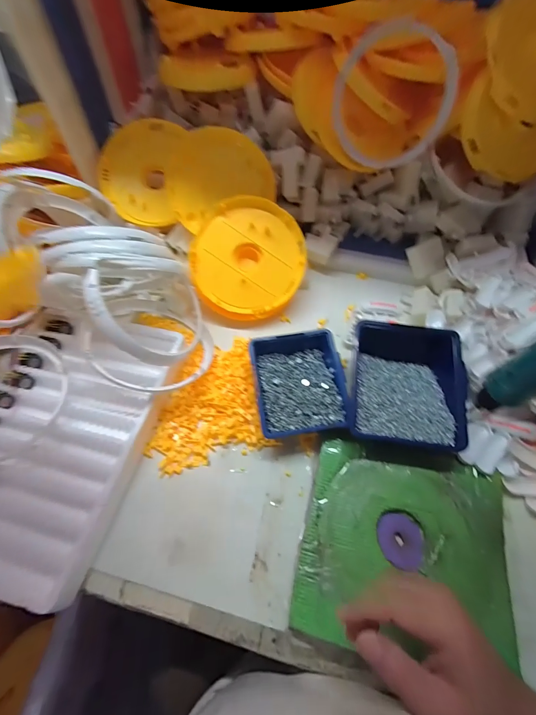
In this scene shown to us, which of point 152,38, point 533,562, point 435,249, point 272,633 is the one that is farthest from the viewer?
point 152,38

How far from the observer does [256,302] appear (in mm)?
521

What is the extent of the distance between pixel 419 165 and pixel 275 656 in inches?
28.10

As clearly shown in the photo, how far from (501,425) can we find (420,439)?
12.7 centimetres

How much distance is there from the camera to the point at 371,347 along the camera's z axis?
0.585m

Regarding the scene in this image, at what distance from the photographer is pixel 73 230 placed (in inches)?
15.14

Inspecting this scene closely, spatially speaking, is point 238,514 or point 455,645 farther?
point 238,514

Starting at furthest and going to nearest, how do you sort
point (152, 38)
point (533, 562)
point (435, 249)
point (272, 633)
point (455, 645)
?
point (152, 38)
point (435, 249)
point (533, 562)
point (272, 633)
point (455, 645)

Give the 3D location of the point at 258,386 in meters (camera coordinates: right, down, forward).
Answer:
(-0.012, 0.039, 0.427)

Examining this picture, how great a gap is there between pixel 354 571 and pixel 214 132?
0.646m

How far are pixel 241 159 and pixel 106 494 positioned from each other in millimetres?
540

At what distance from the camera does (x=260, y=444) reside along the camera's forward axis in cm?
43.0

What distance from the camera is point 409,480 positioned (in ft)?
1.298

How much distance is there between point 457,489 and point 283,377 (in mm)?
259

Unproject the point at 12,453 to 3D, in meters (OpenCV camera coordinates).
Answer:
(-0.318, 0.119, 0.390)

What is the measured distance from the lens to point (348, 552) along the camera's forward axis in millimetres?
355

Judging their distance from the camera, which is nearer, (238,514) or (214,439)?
(238,514)

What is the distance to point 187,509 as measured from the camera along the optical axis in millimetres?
394

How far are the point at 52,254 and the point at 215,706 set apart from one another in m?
0.526

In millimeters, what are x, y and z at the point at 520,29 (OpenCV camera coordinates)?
(354, -460, 441)

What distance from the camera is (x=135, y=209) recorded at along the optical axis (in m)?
0.571

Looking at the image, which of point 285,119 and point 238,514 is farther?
point 285,119

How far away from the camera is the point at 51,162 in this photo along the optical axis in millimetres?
581
